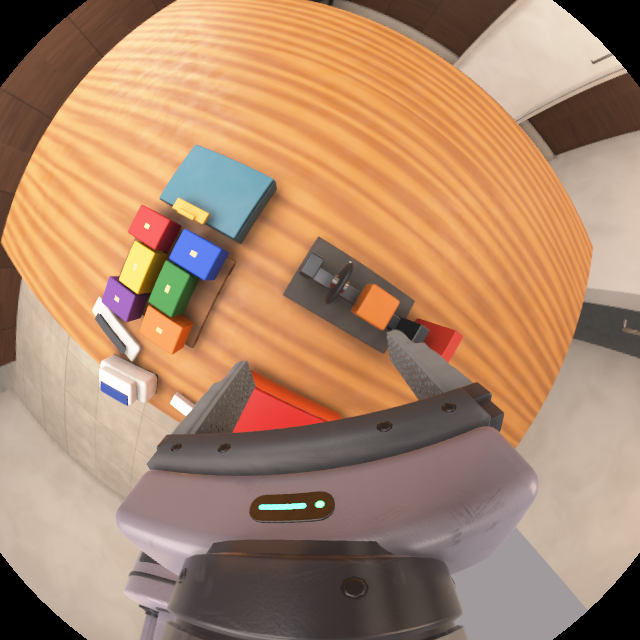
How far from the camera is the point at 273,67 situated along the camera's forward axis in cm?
32.1

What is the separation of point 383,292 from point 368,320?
0.146ft

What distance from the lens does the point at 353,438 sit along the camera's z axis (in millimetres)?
60

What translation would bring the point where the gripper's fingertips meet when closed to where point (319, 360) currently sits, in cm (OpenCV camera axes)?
(0.0, 4.4, 25.7)

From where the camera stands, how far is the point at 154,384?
0.393 meters

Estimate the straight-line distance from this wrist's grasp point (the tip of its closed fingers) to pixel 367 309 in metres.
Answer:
0.162

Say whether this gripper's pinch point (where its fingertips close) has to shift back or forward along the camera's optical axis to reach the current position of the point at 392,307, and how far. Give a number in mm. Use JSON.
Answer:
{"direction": "forward", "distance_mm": 144}

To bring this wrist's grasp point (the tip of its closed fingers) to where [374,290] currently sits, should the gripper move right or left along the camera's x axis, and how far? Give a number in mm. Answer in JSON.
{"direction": "right", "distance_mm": 76}

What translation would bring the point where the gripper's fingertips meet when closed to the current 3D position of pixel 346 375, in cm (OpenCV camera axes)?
(5.2, 7.6, 26.9)

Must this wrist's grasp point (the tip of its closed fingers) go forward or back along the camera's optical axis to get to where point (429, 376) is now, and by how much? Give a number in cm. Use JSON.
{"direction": "back", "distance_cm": 8.2}

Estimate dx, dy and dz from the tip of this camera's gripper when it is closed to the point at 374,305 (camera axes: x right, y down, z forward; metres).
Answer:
(0.076, -0.052, 0.141)

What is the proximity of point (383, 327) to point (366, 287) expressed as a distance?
0.207 feet

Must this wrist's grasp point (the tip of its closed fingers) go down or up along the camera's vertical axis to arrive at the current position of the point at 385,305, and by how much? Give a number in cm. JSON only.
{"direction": "up", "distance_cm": 5.2}

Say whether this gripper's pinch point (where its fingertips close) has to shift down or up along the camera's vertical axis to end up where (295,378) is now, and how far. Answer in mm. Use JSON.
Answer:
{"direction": "down", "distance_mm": 79}

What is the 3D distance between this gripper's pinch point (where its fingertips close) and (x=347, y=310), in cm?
24.8

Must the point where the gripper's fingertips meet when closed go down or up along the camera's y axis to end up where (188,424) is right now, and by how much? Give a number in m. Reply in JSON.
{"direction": "down", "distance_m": 0.020}

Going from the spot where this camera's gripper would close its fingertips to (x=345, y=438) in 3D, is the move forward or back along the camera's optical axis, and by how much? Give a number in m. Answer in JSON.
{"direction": "back", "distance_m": 0.122}

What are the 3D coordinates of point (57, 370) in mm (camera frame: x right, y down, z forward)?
(-2089, 402, 1027)

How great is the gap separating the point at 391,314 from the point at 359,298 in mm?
52

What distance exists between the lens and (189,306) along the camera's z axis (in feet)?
1.254
